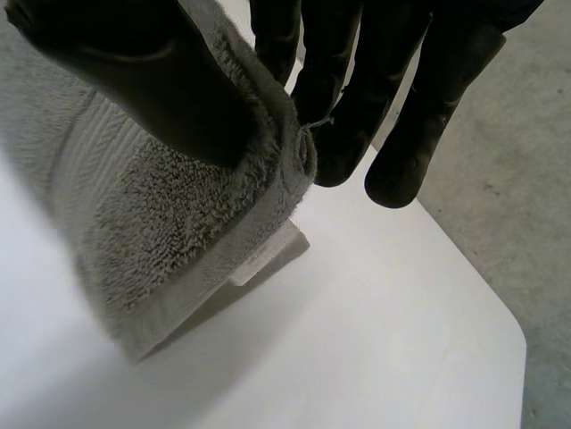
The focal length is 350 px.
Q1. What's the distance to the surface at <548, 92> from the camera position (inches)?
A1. 19.9 in

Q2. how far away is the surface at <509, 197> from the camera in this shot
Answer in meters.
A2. 0.568 m

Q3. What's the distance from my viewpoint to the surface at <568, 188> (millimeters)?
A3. 520 mm

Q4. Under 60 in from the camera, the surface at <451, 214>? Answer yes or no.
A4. Yes

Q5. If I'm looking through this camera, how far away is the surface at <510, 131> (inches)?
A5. 21.4 in

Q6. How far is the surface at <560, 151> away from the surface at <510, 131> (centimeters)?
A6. 7.2 cm

